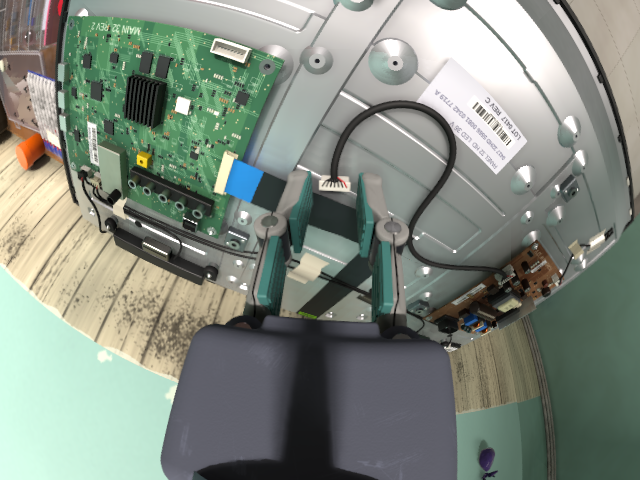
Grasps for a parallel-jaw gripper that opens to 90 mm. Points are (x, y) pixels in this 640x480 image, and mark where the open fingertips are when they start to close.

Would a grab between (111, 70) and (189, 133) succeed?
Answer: Yes

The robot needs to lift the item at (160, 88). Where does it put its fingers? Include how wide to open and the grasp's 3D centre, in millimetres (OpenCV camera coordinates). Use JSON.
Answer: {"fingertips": [[121, 91], [175, 110]], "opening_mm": 51, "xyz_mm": [-111, -90, 110]}

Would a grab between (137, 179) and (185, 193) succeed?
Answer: No

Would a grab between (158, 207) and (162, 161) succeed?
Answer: Yes

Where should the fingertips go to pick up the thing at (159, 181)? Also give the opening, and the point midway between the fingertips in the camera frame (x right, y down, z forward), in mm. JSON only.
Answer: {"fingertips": [[169, 207], [171, 172]], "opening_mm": 37, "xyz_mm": [-115, -38, 161]}

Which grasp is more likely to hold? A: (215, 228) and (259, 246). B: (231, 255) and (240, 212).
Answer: B

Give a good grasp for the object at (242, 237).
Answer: [[231, 257], [244, 212]]

